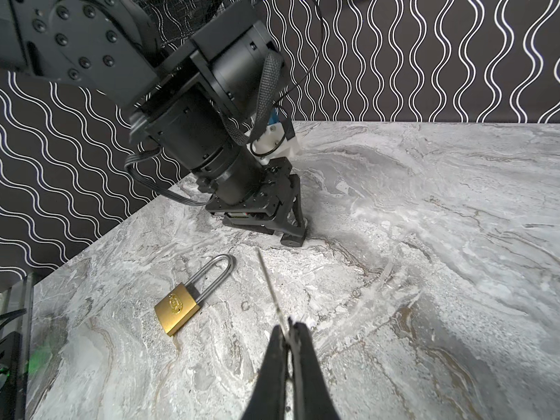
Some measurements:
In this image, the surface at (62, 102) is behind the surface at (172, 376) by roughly 258 mm.
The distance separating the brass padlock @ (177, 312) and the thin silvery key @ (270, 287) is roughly 124 mm.
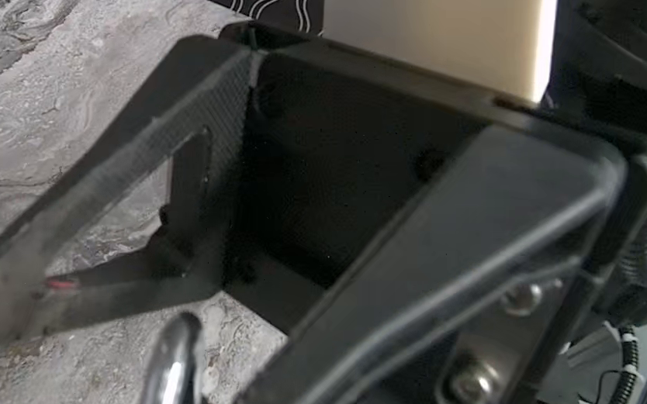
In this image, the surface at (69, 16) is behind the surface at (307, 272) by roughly 290 mm.
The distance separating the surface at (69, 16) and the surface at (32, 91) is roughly 99 mm.
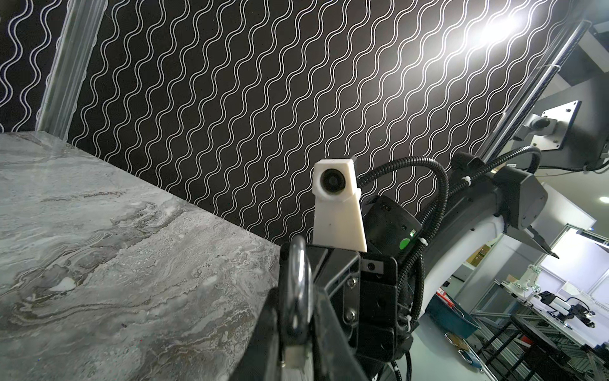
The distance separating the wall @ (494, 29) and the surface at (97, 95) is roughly 1000 mm.
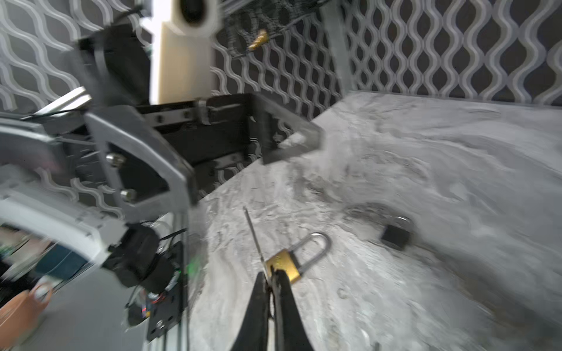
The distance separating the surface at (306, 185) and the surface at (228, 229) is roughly 215 mm.
